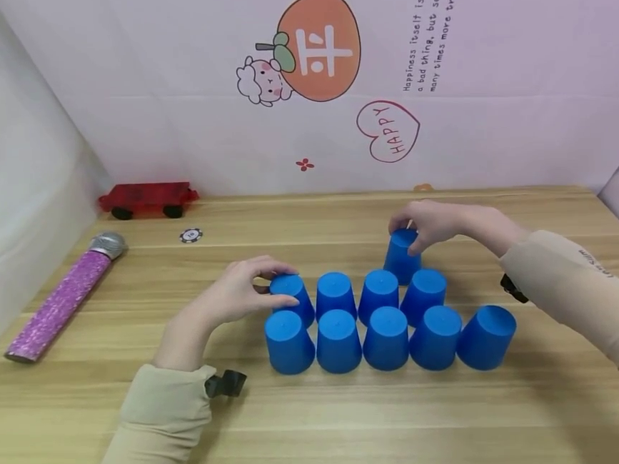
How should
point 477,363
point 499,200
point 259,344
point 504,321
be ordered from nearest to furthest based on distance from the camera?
point 504,321, point 477,363, point 259,344, point 499,200

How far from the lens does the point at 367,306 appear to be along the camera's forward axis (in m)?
0.44

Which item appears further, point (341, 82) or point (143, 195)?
point (143, 195)

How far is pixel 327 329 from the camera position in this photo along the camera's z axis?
0.39 m

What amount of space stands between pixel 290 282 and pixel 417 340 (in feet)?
0.60

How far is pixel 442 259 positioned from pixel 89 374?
20.16 inches

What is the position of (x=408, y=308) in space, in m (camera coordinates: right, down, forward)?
(0.131, 0.112, 0.440)

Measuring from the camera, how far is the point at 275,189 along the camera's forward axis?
72.4 cm

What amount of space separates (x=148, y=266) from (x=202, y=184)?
215mm

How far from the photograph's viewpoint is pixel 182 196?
689mm

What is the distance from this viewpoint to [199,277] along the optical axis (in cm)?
57.3

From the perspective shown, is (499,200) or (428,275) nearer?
(428,275)

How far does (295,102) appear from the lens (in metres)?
0.56

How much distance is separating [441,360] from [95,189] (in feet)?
2.32

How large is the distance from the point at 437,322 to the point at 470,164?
1.344 ft

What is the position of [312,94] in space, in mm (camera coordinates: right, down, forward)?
(5, -251, 553)

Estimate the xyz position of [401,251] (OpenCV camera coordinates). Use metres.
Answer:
(0.135, 0.032, 0.485)

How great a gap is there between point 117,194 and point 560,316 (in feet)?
2.49

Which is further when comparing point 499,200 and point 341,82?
point 499,200

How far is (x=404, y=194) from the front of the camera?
0.70m

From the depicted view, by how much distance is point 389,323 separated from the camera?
0.39 m

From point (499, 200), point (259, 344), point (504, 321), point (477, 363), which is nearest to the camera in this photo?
point (504, 321)

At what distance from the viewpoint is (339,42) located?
0.49m
